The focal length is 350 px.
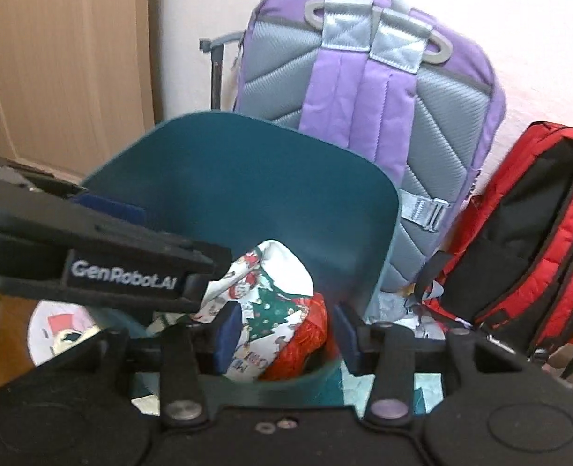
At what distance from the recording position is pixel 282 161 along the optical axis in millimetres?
335

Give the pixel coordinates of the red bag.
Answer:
(300, 345)

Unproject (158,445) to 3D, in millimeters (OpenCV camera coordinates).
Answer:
(-21, 35, 47)

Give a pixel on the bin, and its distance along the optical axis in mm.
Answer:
(249,199), 373 mm

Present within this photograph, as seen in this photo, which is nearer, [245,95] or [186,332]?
[186,332]

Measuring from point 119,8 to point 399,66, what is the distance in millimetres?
544

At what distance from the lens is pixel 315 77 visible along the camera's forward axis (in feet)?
1.059

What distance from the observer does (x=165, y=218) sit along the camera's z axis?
348 millimetres

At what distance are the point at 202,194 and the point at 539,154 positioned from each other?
0.409 m

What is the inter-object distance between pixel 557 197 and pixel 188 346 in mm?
472

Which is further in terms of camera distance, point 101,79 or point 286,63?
point 101,79

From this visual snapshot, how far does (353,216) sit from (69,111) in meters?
0.782

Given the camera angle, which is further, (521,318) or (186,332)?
(521,318)

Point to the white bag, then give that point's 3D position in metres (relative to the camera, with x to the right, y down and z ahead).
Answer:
(267,303), at (-0.021, 0.077, 0.379)

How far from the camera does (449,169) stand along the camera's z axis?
336 mm

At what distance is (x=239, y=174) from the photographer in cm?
35.8

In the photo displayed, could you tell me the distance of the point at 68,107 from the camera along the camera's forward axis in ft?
2.322

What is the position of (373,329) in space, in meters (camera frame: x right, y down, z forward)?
(0.025, 0.028, 0.097)

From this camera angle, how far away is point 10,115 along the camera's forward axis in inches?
31.07

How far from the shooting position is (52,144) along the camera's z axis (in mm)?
820

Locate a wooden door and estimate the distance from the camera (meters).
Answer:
(61, 25), 0.546 meters
